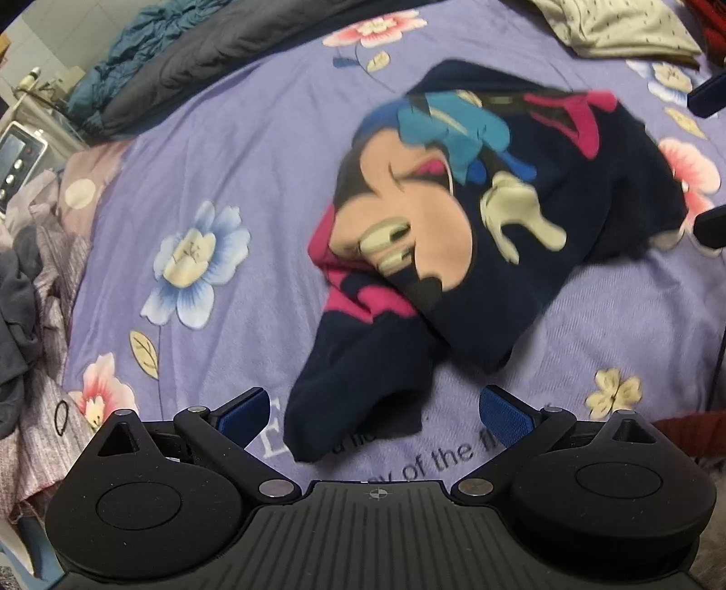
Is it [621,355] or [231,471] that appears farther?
[621,355]

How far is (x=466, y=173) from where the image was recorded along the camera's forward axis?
0.626ft

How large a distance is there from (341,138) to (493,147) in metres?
0.16

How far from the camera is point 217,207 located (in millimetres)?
314

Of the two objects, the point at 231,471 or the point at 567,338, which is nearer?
the point at 231,471

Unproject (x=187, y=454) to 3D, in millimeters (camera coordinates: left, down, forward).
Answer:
(56, 44, 84)

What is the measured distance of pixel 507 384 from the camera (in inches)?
7.36

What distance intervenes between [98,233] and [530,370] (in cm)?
57.2

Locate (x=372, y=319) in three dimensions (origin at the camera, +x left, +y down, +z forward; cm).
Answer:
(0.1, 0.6, 18.1)

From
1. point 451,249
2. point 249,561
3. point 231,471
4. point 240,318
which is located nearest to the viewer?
point 249,561

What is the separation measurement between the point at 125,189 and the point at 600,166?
588mm

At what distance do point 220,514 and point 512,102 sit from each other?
0.30m

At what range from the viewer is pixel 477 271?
16.3cm

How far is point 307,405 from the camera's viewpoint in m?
0.18

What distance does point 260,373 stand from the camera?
236 millimetres

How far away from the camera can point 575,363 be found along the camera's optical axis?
179mm

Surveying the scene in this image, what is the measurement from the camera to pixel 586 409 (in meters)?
0.17

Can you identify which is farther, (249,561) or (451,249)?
(451,249)

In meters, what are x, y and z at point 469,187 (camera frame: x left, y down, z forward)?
(-0.057, -0.072, 0.187)

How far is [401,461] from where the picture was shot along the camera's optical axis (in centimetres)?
18.9

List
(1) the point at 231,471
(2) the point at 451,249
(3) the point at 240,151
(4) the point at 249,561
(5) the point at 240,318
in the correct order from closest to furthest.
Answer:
(4) the point at 249,561 → (1) the point at 231,471 → (2) the point at 451,249 → (5) the point at 240,318 → (3) the point at 240,151

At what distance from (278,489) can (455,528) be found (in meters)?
0.04

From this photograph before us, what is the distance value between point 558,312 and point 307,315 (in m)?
0.17
